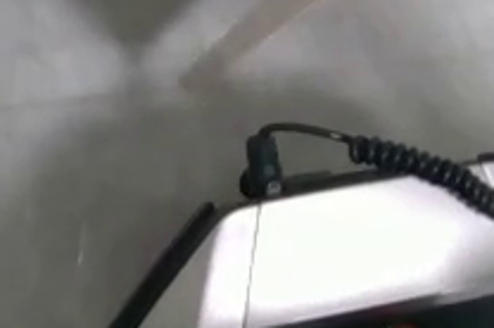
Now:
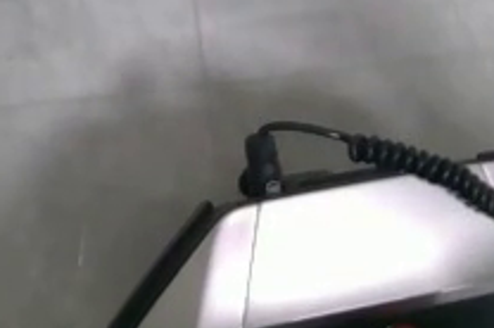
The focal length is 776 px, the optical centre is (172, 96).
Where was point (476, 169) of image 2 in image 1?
[477, 170]
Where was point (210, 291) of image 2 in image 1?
[210, 292]
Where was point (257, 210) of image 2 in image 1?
[258, 211]
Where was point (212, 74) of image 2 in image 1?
[214, 75]
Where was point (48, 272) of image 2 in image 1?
[49, 272]
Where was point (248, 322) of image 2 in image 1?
[248, 323]
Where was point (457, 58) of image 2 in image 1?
[458, 59]
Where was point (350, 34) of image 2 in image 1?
[351, 35]
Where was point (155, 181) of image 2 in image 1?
[156, 182]
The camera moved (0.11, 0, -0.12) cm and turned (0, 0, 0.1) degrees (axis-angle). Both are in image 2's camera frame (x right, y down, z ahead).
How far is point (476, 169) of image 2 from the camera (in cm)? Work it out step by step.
In image 1: (477, 170)
Lens distortion: small
With the camera's turn undone = (477, 170) rotated by (0, 0, -0.1) degrees = (477, 169)
Parallax in x = 477 − 476 = 1 px, too small to triangulate
Estimated depth ≈ 58.6 cm
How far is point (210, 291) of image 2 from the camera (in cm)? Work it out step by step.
In image 1: (210, 292)
Lens distortion: small
With the camera's turn undone = (210, 292) rotated by (0, 0, -0.1) degrees = (210, 292)
Parallax in y = 292 − 291 = 1 px, too small to triangulate
Estimated depth ≈ 54.7 cm
